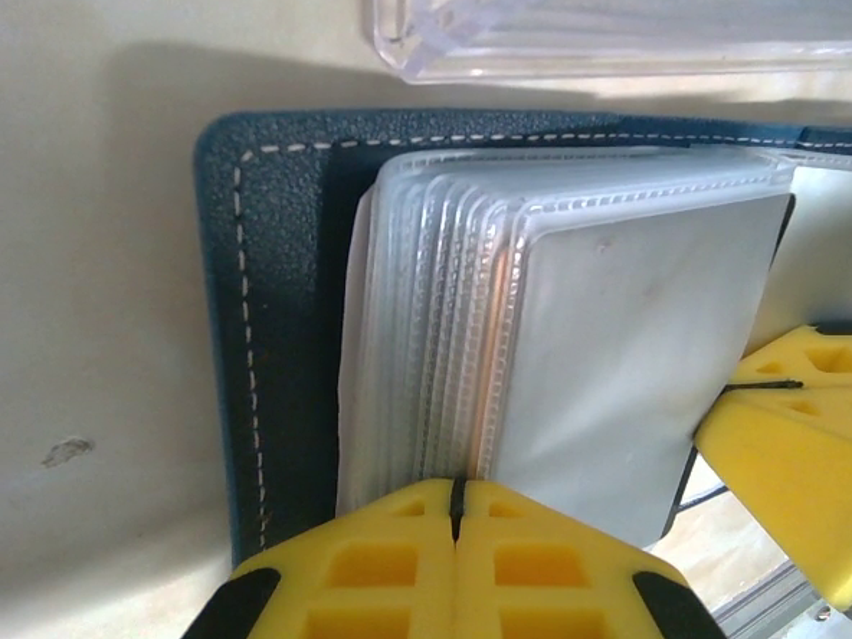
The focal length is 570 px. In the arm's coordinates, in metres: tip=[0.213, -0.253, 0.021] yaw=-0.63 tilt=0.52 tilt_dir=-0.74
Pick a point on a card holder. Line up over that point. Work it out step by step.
Card holder: pixel (281, 314)
Where the gripper would land: (428, 470)
Error right in the image ≈ -0.021 m
Error up in the image ≈ 0.039 m
Image right, in the arm's axes = (cos(yaw), sin(yaw)) = (cos(-0.63), sin(-0.63)) = (0.808, -0.589)
Image up, in the arm's axes = (-sin(yaw), cos(yaw)) = (0.589, 0.808)
Move = error right * image right + error up * image up = -0.021 * (0.808, -0.589) + 0.039 * (0.589, 0.808) = (0.006, 0.044) m
Target = tip + move = (0.213, -0.253) + (0.006, 0.044) = (0.219, -0.209) m
Length of the move = sqrt(0.006^2 + 0.044^2) = 0.044 m
Lined up already (within 0.02 m)? 0.044 >= 0.02, so no
